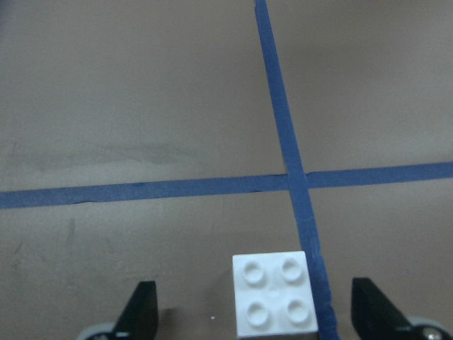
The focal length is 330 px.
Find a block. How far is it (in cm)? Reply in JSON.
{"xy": [272, 288], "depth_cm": 14.0}
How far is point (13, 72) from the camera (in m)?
0.22
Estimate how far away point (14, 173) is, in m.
0.19
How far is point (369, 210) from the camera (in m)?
0.18
